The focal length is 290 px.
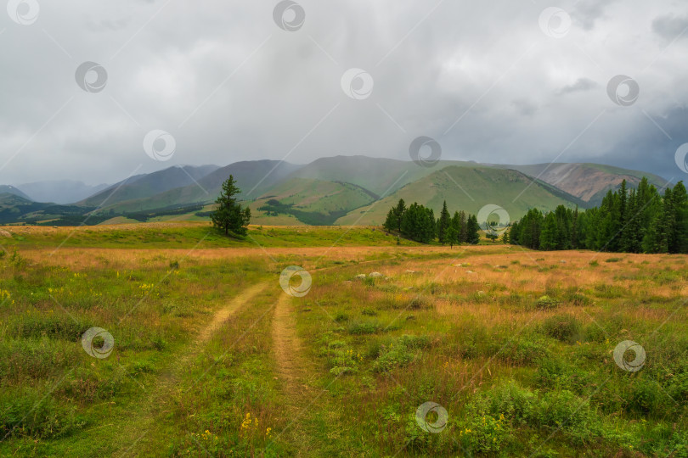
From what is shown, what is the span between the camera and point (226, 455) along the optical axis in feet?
15.2

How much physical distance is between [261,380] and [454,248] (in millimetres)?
70375

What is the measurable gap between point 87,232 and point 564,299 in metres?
69.4

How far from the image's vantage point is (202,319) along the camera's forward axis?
39.8 feet

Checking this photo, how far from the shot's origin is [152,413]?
5.89 m

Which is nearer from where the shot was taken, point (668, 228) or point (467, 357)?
point (467, 357)

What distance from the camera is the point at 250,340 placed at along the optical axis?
9.70 m

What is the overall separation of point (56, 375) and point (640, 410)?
12002 mm

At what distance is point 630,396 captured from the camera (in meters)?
5.62

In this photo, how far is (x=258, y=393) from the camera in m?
6.49

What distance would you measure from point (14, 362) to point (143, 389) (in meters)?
2.76

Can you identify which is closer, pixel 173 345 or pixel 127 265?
pixel 173 345

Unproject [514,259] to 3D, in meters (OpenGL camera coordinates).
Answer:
(21.65, -3.83, -36.94)

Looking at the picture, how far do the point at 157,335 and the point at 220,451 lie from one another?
244 inches

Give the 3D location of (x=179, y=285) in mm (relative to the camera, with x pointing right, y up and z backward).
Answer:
(-9831, -3378, -17375)

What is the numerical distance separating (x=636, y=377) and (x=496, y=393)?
10.4 feet

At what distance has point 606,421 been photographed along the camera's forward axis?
495 centimetres

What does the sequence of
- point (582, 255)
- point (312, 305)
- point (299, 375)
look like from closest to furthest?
point (299, 375)
point (312, 305)
point (582, 255)

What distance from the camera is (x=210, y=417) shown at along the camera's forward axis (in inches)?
218

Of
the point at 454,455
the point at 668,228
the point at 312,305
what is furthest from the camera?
the point at 668,228

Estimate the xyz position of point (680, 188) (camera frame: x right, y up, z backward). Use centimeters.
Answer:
(5905, 707, -5094)

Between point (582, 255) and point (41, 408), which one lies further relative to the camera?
point (582, 255)

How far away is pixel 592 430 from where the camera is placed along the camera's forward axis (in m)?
4.75
